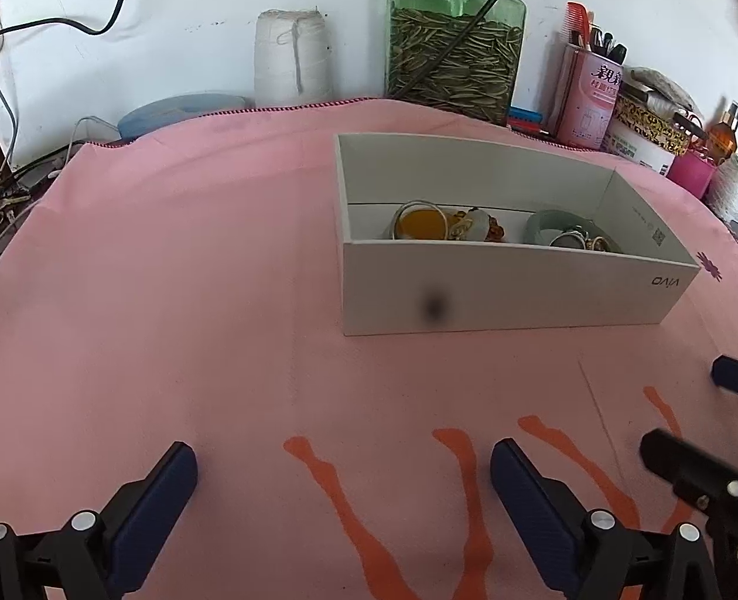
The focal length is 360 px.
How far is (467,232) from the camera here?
0.153m

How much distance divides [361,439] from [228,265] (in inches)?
4.23

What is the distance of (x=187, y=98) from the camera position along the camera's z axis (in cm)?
31.4

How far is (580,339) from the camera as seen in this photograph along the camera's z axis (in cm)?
14.9

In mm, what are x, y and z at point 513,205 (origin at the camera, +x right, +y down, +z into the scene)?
(92, -61, 211)

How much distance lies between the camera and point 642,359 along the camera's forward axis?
0.143 metres

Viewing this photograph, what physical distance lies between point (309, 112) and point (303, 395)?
0.685 feet

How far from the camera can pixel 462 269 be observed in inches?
4.74

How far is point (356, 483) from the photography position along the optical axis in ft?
0.341

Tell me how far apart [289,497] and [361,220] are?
14.3 centimetres

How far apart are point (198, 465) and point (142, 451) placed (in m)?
0.024

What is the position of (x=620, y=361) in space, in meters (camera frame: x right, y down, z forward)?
(0.122, 0.025, 0.142)

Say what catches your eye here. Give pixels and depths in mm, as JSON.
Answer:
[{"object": "white open-topped box", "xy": [513, 290], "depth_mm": 130}]

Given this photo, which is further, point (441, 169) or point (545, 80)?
point (545, 80)

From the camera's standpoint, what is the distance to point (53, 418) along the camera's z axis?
10.5 centimetres

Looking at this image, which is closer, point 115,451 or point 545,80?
point 115,451

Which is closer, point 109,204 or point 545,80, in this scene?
point 109,204

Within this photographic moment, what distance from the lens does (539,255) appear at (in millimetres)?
118
